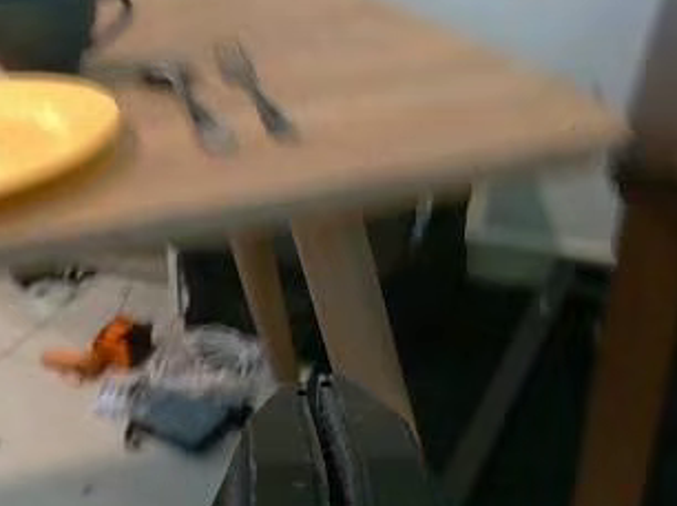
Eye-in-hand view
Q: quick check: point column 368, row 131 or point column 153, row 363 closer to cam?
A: point column 368, row 131
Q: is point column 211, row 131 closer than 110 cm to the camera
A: Yes.
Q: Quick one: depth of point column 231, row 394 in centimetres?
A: About 127.6 cm.
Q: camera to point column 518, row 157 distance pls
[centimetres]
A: 45.7 cm.
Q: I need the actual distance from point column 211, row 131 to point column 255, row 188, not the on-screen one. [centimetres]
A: The distance is about 8.0 cm.
